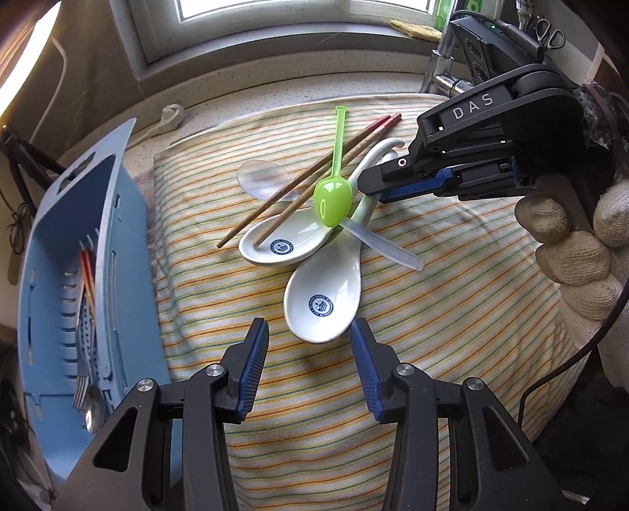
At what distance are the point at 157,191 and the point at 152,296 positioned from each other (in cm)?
10.3

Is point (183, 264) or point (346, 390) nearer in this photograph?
point (346, 390)

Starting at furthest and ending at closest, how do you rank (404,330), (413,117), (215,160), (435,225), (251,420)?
(413,117)
(215,160)
(435,225)
(404,330)
(251,420)

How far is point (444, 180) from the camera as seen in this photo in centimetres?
13.2

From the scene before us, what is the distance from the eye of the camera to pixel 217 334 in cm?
13.1

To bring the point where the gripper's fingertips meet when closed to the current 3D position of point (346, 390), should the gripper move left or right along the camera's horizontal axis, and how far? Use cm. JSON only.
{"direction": "right", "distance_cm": 2.1}

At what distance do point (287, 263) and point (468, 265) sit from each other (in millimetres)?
133

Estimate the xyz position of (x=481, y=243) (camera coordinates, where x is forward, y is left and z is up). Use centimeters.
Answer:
(16.0, -13.9, 1.4)

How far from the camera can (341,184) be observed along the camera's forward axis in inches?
5.61

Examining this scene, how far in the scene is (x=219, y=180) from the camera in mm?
181

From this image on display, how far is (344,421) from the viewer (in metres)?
0.110

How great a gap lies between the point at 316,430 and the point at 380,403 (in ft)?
0.211

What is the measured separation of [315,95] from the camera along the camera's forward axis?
300 millimetres

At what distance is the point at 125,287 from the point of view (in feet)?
0.383

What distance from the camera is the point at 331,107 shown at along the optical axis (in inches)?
8.78

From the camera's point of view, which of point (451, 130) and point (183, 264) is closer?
point (451, 130)

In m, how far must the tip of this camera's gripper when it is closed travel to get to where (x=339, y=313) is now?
0.017

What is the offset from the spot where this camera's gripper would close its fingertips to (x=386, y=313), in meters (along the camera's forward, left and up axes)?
(0.011, -0.047, 0.003)

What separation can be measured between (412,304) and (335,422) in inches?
3.38

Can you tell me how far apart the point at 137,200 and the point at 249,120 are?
0.133m

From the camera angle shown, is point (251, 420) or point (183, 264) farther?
point (183, 264)

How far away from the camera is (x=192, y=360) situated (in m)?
0.129

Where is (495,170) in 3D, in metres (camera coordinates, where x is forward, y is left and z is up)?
(0.115, -0.121, 0.059)

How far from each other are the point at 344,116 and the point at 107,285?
0.250 meters

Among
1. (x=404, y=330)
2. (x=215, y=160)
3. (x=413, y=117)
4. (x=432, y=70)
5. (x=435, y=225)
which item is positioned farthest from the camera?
(x=432, y=70)

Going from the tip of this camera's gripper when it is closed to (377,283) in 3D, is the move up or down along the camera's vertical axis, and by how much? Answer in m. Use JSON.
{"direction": "up", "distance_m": 0.020}

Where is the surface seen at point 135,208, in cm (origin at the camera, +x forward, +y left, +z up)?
(15.9, 14.5, 4.4)
